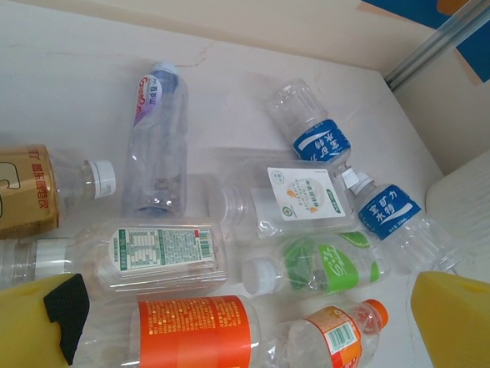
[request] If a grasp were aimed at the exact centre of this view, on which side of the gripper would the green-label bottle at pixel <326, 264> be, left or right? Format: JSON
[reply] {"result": "right"}
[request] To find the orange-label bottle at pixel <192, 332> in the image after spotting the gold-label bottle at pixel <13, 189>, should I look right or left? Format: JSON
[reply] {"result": "right"}
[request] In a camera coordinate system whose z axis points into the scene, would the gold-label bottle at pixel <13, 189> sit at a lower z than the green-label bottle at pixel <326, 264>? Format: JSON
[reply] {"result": "yes"}
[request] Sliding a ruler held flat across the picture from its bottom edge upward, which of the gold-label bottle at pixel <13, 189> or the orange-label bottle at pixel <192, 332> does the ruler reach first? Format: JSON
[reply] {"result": "the orange-label bottle"}
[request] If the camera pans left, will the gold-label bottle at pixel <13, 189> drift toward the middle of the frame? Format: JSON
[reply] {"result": "yes"}
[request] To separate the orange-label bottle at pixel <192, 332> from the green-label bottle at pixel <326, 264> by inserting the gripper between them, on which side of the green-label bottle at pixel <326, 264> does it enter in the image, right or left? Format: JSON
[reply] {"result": "left"}
